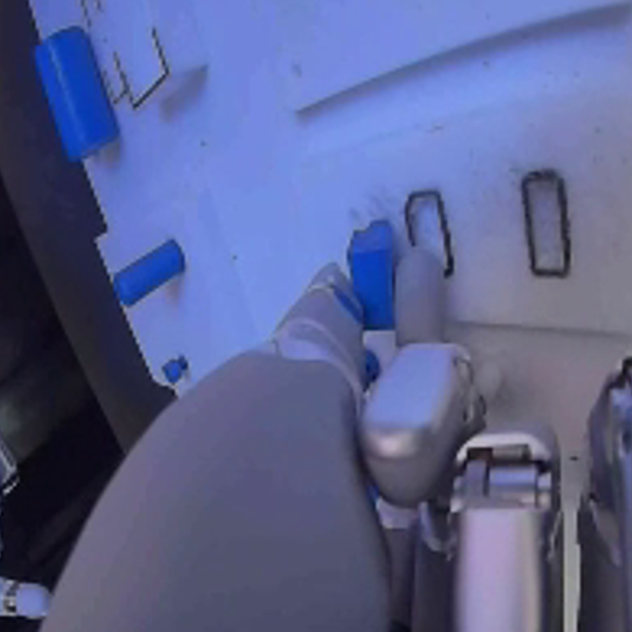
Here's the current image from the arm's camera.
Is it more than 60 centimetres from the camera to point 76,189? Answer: no
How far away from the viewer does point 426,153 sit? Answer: 12.2 centimetres
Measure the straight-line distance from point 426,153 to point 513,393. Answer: 7.2 centimetres
